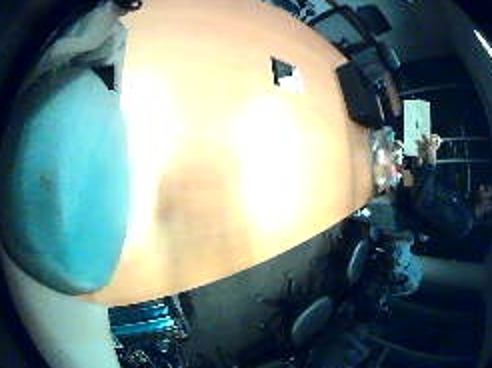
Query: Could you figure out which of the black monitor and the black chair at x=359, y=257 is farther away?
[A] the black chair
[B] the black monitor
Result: A
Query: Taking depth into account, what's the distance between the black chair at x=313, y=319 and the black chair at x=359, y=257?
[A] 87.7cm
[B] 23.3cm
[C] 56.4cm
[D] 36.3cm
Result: A
